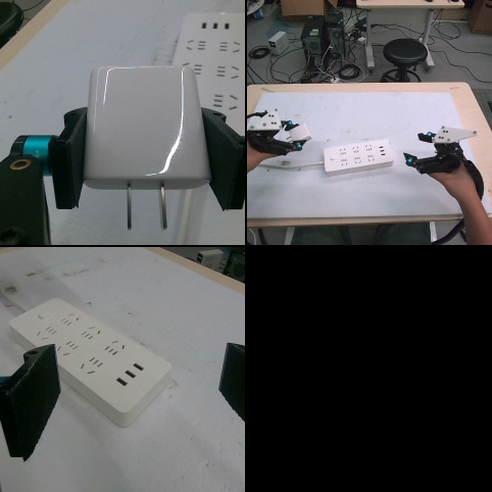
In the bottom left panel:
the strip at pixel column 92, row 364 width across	0.089 metres
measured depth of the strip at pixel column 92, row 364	0.249 metres
